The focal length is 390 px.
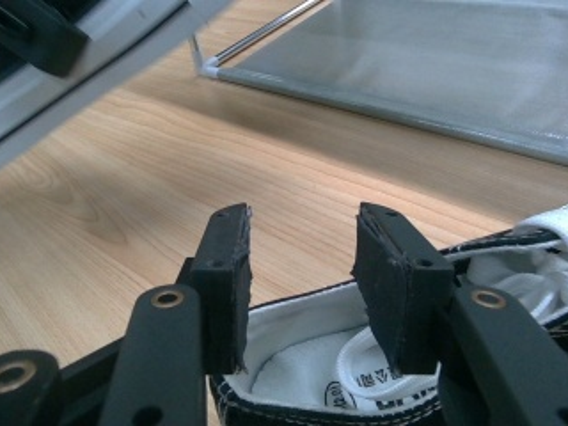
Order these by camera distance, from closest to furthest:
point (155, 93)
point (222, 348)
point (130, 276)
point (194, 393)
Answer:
point (194, 393)
point (222, 348)
point (130, 276)
point (155, 93)

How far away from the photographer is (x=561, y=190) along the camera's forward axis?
227 mm

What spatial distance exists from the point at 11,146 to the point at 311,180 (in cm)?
17.6

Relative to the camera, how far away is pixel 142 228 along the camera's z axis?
0.855ft

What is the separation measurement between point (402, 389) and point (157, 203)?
0.206 meters

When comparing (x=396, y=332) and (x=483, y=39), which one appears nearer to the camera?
(x=396, y=332)

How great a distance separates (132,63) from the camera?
184mm

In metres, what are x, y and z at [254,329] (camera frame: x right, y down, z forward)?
(-0.010, 0.040, 0.133)

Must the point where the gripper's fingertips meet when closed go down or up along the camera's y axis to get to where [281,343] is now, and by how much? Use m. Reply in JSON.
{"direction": "down", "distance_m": 0.045}

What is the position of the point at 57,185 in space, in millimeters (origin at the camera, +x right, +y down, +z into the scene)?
(-189, -23, 314)

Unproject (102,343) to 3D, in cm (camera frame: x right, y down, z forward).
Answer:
(-9.8, 7.0, 20.3)

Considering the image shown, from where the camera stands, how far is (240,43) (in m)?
0.443

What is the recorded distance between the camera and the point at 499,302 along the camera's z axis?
0.070 meters

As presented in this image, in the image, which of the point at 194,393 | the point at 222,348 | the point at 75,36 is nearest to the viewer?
the point at 194,393

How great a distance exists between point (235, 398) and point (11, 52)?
178 millimetres

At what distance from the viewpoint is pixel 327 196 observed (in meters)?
0.254

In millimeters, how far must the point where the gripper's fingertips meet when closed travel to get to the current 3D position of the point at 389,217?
28

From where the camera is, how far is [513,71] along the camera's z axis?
31.8 cm

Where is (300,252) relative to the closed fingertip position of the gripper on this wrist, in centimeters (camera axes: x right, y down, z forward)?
(0.5, 1.7, 11.2)

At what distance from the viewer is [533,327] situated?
6.3 cm

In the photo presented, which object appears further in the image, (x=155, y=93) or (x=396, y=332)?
(x=155, y=93)

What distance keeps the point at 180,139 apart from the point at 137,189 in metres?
0.065

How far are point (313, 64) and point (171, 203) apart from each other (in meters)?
0.209

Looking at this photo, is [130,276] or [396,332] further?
[130,276]

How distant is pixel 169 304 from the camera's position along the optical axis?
0.221 ft

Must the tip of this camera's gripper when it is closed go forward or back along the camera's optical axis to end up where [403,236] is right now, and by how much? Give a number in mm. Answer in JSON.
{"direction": "back", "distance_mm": 28}

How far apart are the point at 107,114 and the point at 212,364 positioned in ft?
1.234
